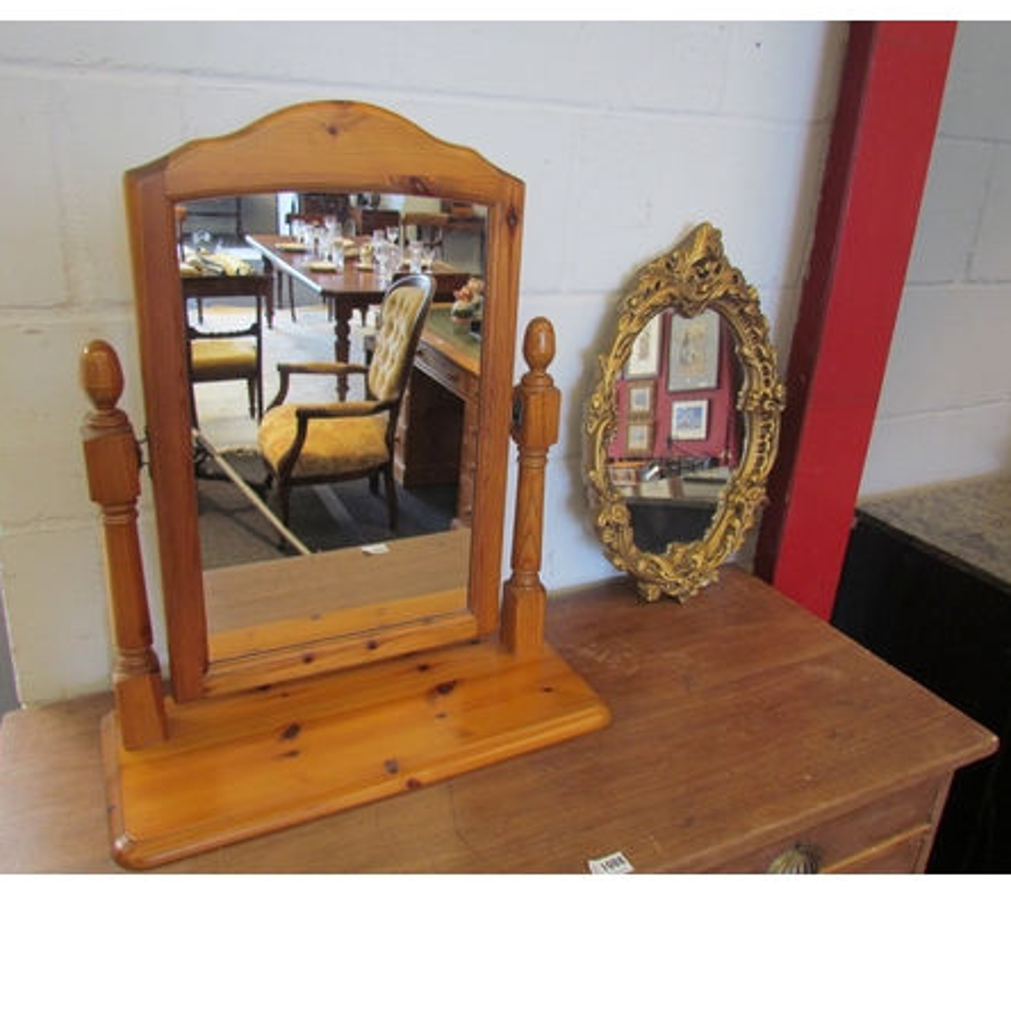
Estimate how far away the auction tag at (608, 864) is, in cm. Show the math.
Edge pixels: (587, 864), (632, 864)
Actual size ≈ 3.8 cm
Size in the image = 632 − 587 = 45 px
Focal length ≈ 810 px
Depth = focal length × actual size ÷ size in the image = 810 × 3.8 ÷ 45 = 68.4 cm
